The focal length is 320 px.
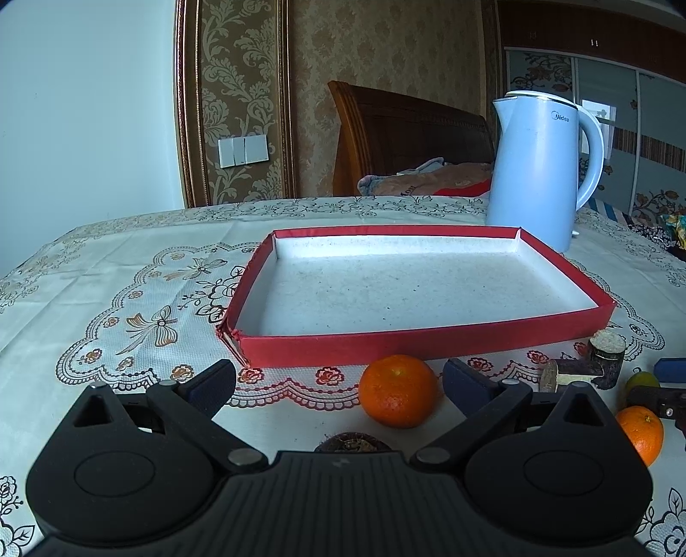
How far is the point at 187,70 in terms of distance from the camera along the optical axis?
0.671m

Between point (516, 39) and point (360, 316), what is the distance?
3933 millimetres

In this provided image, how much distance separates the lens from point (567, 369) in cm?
15.2

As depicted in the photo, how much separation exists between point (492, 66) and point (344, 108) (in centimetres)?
217.2

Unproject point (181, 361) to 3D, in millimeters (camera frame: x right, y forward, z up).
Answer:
(-117, 213, -56)

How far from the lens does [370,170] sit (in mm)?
1220

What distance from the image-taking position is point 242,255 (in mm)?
387

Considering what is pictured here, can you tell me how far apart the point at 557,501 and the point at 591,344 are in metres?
0.194

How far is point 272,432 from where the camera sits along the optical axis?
0.163 m

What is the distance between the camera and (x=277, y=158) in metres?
1.014

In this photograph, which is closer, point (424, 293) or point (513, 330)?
point (513, 330)

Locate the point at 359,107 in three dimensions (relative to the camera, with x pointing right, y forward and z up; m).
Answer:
(0.082, 1.159, 0.721)

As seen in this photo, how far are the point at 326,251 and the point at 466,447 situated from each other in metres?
0.313

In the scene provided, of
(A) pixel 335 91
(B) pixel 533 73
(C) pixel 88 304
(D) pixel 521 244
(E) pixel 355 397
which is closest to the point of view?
(E) pixel 355 397

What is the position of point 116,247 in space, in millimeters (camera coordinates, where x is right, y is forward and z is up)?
(-369, 437, 63)

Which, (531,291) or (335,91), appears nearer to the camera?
(531,291)

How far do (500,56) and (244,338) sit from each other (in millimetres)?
3823

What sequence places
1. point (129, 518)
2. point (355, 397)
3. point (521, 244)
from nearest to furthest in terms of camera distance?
point (129, 518) → point (355, 397) → point (521, 244)

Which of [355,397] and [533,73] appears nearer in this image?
[355,397]

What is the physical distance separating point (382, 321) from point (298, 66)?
112.5 centimetres

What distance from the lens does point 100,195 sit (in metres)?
0.704

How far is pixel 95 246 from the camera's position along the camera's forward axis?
454 millimetres

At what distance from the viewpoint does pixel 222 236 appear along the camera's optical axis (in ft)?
1.474
